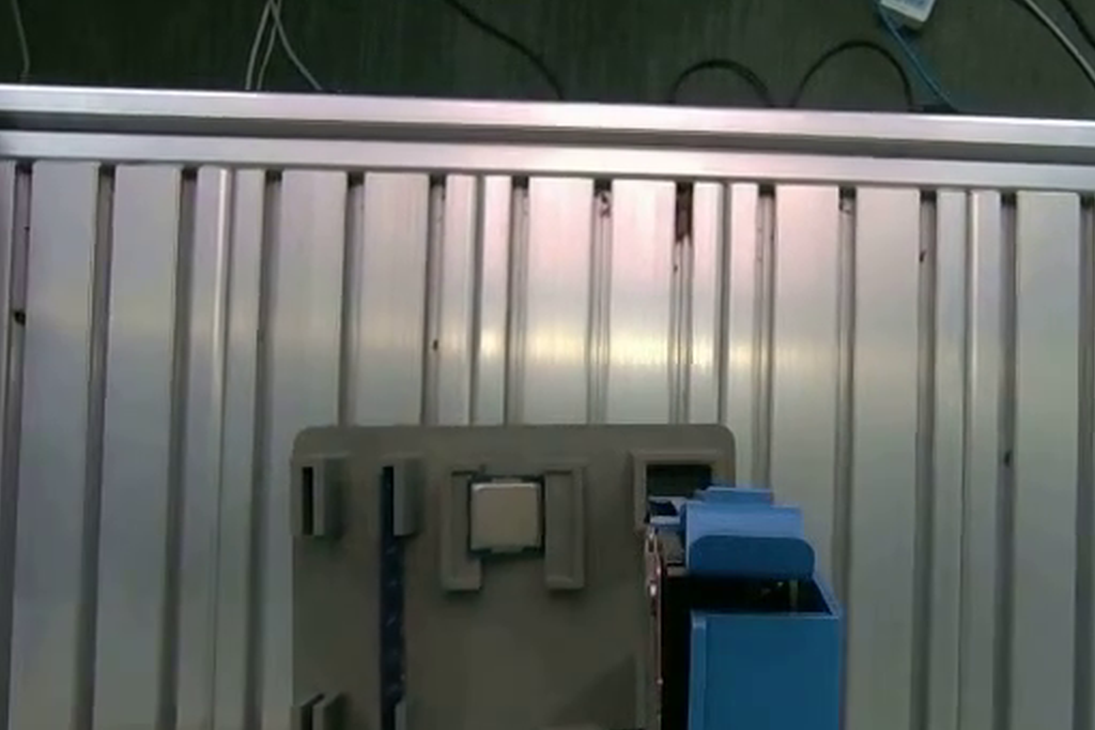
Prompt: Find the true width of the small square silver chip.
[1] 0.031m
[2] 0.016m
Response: [1] 0.031m

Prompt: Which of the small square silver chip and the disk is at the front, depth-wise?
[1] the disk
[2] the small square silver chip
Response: [1] the disk

